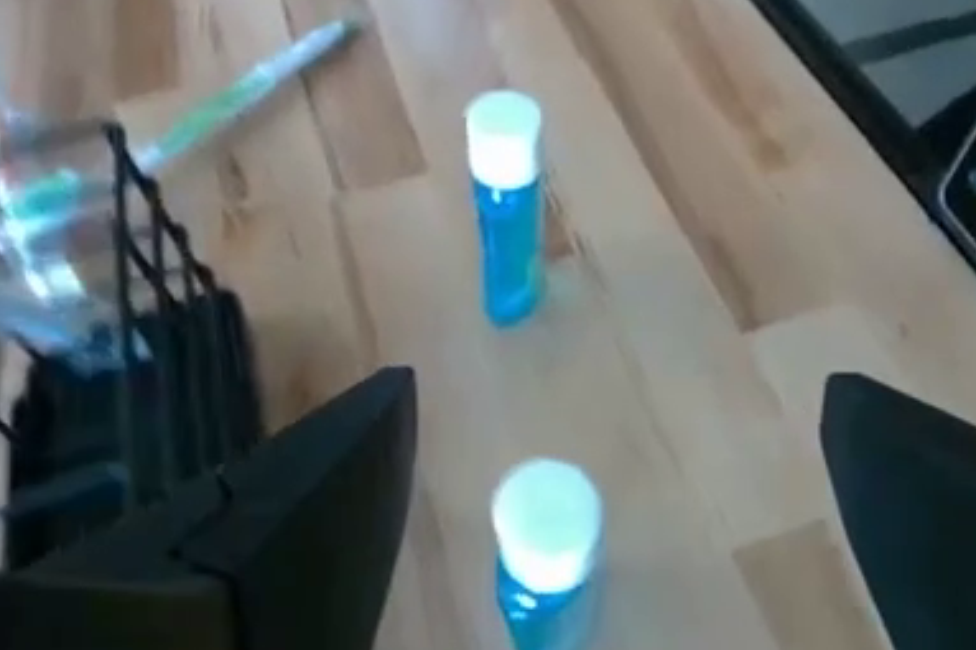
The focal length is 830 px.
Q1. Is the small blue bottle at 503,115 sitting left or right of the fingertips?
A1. left

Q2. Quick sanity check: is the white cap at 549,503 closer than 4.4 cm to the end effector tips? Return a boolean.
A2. false

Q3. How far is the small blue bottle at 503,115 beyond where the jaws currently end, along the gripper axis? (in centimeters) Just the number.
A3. 15.3

